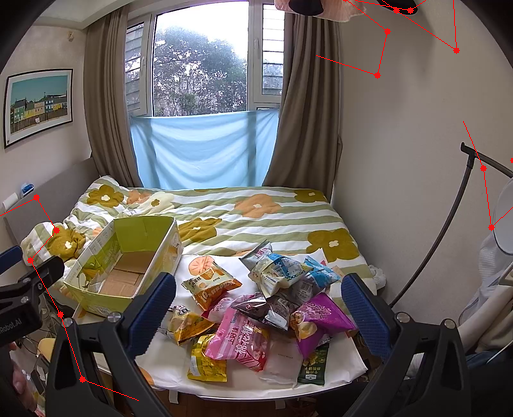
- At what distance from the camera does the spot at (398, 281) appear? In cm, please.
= 65.6
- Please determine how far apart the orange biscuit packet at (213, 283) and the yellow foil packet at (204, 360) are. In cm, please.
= 17.5
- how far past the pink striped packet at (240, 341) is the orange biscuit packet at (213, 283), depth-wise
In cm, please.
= 11.7
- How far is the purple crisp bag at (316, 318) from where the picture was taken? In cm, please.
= 29.9
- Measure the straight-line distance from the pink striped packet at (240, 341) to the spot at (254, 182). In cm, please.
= 144.0
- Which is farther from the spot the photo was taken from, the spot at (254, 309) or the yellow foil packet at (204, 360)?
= spot at (254, 309)
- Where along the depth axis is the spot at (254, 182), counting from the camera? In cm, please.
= 163.0
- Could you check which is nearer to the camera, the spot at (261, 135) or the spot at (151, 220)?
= spot at (151, 220)
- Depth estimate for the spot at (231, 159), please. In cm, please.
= 152.5
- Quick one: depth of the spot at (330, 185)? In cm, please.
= 143.7
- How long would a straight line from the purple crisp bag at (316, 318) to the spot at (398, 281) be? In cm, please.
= 63.2
